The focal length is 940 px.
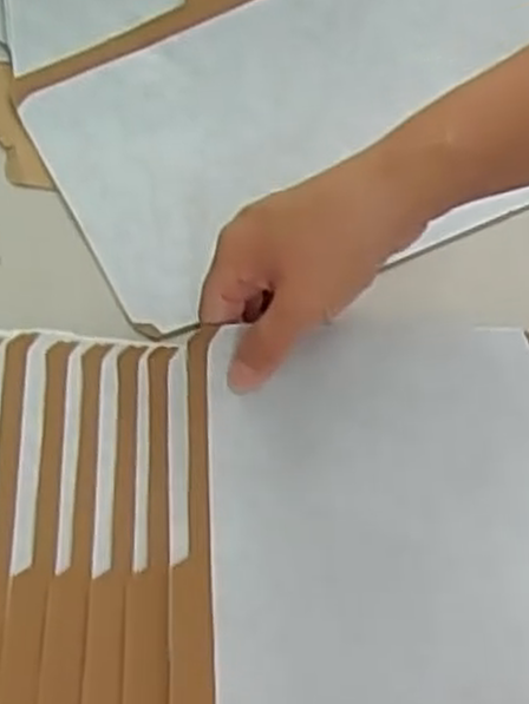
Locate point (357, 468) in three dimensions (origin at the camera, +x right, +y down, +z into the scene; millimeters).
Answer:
(42, 54, 435)

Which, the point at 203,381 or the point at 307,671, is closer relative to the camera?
the point at 307,671

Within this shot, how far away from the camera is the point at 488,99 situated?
374 millimetres

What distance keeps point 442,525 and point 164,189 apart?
0.226 metres

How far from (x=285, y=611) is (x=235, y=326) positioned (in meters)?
0.131

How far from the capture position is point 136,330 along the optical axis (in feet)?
1.511

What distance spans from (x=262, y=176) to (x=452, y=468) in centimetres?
19.0

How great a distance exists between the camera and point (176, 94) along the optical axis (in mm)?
527

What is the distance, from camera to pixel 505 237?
1.600 feet

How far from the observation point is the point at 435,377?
45.7 cm

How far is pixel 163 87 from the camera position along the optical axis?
52.6 centimetres

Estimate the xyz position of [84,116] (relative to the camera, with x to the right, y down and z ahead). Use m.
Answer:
(-0.098, -0.127, 0.512)

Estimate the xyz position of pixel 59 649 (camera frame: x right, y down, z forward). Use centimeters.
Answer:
(-8.2, 12.0, 36.2)

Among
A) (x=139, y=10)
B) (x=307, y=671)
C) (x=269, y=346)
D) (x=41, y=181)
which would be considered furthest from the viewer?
(x=139, y=10)

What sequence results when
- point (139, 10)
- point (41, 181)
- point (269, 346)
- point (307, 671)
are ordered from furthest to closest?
point (139, 10) → point (41, 181) → point (269, 346) → point (307, 671)

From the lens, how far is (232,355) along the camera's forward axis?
43.5cm

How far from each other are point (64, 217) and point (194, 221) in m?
0.068

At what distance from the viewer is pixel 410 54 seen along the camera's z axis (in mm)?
551

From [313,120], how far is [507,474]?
22.1 centimetres

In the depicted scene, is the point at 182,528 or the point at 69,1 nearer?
the point at 182,528

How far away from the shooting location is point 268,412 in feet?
1.436

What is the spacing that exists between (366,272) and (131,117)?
7.49 inches
